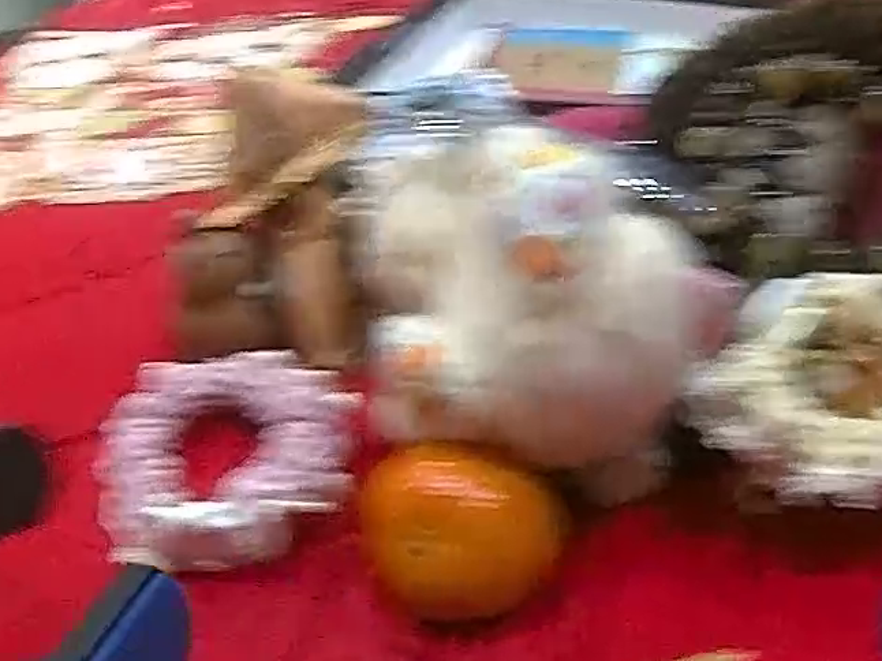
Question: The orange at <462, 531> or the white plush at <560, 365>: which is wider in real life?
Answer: The white plush.

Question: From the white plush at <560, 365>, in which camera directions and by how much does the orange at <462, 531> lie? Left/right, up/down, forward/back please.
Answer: Left: 1.8 centimeters; down: 3.2 centimeters; forward: 0.5 centimeters.

